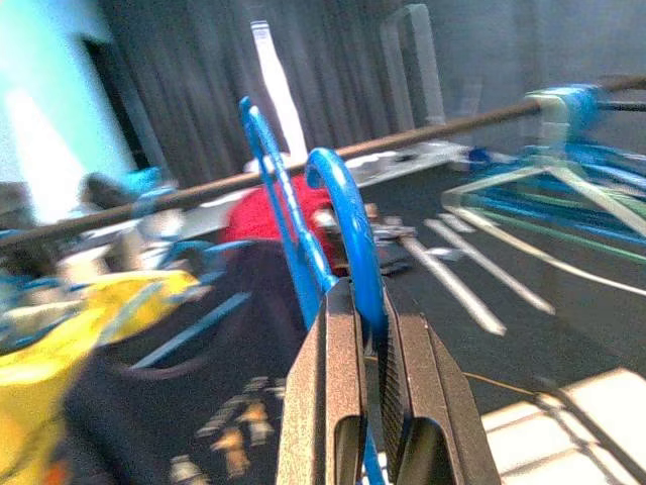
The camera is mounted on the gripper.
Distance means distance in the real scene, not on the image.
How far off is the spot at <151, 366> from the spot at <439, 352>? 0.413 meters
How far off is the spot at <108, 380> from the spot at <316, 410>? 0.406 meters
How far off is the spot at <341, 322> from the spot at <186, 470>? 0.470 meters
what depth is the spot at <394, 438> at 0.073 meters
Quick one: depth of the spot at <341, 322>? 0.083 meters
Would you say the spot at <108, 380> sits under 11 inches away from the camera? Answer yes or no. no
